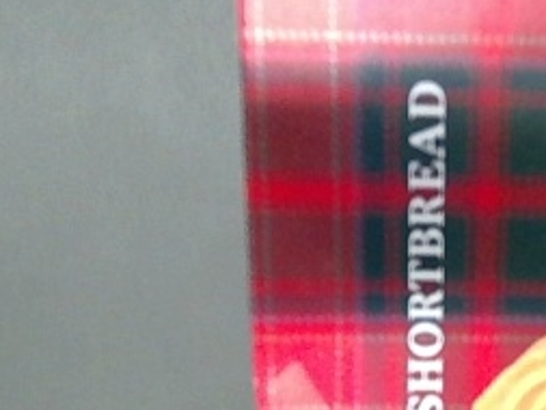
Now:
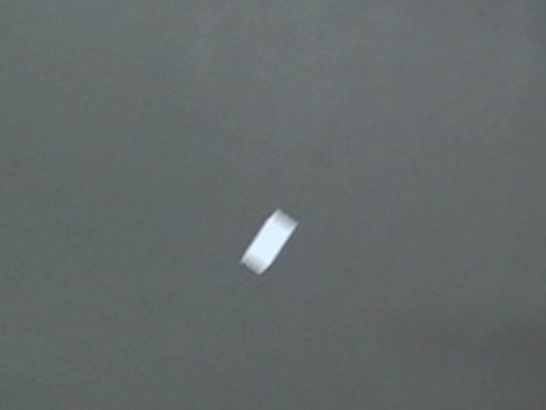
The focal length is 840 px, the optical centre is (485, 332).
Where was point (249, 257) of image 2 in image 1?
hidden
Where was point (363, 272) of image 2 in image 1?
hidden
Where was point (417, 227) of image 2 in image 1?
hidden
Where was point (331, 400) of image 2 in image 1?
out of view
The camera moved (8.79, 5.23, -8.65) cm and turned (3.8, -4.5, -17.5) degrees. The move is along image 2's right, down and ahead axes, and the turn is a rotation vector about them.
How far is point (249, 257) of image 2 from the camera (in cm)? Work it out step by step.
Same point in image 1: hidden, so can't triangulate
Depth ≈ 58.3 cm
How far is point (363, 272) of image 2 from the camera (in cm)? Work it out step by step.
Same point in image 1: hidden, so can't triangulate
Depth ≈ 58.6 cm
